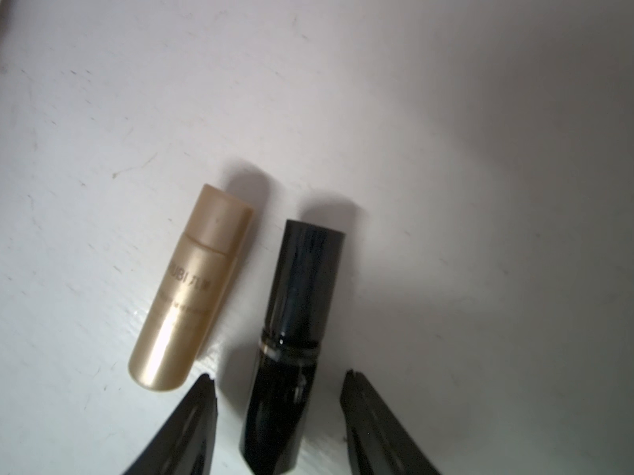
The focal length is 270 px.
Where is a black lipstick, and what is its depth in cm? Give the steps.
Location: (312, 244)
Edges: (260, 344), (317, 356)
Span in the image = √((317 − 260)² + (356 − 344)²) = 58 px
Actual span ≈ 1.8 cm
Distance from the camera = focal length × actual span / span in the image = 270 × 1.8 / 58 = 8.4 cm
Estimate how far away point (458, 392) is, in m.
0.094
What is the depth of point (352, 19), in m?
0.094
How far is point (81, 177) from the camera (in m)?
0.104
